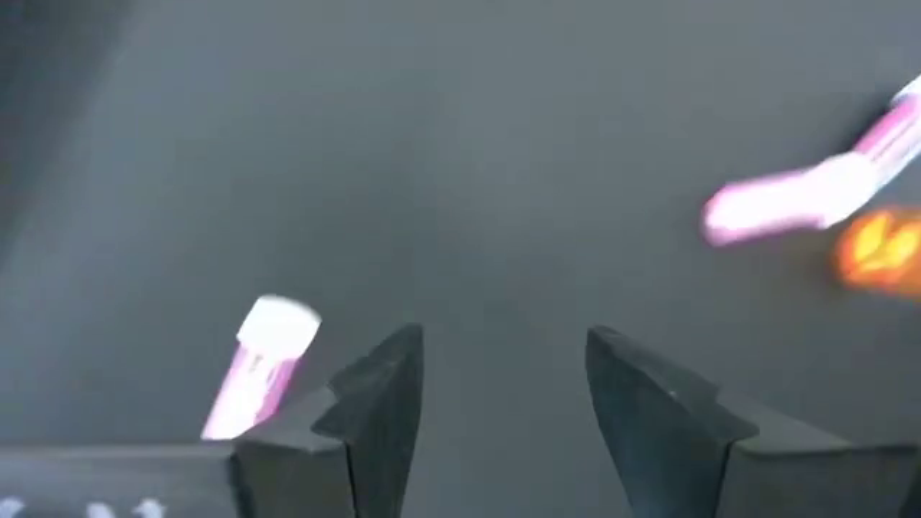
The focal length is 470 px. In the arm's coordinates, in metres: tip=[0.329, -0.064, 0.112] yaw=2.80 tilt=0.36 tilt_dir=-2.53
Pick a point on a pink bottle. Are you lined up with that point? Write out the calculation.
Pink bottle: at (803, 199)
Going straight down, the gripper lands at: (438, 293)
Gap right in the image ≈ 0.169 m
Gap up in the image ≈ 0.043 m
Image right, in the arm's axes = (cos(yaw), sin(yaw)) = (cos(2.80), sin(2.80)) = (-0.942, 0.335)
Image up, in the arm's axes = (-sin(yaw), cos(yaw)) = (-0.335, -0.942)
Move = gap right * image right + gap up * image up = 0.169 * (-0.942, 0.335) + 0.043 * (-0.335, -0.942) = (-0.174, 0.016) m
Target = tip + move = (0.329, -0.064) + (-0.174, 0.016) = (0.155, -0.048) m
Length of the move = sqrt((-0.174)^2 + 0.016^2) = 0.175 m
Lined up (within 0.02 m)? 0.175 >= 0.02, so no
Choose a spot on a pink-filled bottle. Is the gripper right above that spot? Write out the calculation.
Pink-filled bottle: at (279, 325)
Going straight down, the gripper lands at: (438, 293)
Gap right in the image ≈ -0.068 m
Gap up in the image ≈ -0.011 m
Image right, in the arm's axes = (cos(yaw), sin(yaw)) = (cos(2.80), sin(2.80)) = (-0.942, 0.335)
Image up, in the arm's axes = (-sin(yaw), cos(yaw)) = (-0.335, -0.942)
Move = gap right * image right + gap up * image up = -0.068 * (-0.942, 0.335) + (-0.011) * (-0.335, -0.942) = (0.068, -0.012) m
Target = tip + move = (0.329, -0.064) + (0.068, -0.012) = (0.397, -0.076) m
Length of the move = sqrt(0.068^2 + (-0.012)^2) = 0.069 m
Lined up (within 0.02 m)? 0.069 >= 0.02, so no
